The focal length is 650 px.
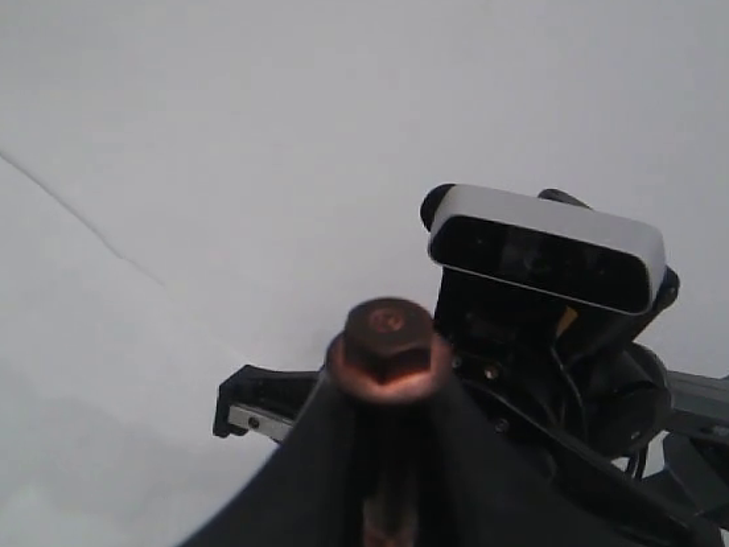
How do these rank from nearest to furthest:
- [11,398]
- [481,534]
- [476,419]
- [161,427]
[481,534], [476,419], [11,398], [161,427]

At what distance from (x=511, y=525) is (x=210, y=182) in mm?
652

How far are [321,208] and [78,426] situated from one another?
0.306 meters

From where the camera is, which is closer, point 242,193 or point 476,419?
point 476,419

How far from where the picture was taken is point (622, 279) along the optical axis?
0.212 metres

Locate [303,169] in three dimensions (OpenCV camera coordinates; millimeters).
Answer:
(-64, -108, 674)

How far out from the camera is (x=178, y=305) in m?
0.737

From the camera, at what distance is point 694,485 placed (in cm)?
42.4

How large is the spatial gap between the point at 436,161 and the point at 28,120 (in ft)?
1.378

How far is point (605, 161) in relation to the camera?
653mm

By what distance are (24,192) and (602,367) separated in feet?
2.021

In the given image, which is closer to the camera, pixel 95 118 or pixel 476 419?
pixel 476 419

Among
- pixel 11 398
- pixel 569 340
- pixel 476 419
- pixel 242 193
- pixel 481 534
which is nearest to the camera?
pixel 481 534

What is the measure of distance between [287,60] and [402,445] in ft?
1.931

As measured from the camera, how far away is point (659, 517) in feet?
0.670

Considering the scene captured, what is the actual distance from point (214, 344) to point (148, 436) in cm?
18.8

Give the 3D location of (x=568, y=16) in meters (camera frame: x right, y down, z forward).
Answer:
(0.194, -0.245, 0.606)

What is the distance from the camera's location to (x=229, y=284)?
72.6cm

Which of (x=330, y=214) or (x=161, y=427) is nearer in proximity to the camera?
(x=161, y=427)

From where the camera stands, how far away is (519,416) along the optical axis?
0.220m

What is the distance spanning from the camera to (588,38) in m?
0.612

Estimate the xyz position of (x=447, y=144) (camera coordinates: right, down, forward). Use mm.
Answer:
(84, -131, 656)

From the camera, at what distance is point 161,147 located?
2.213 ft
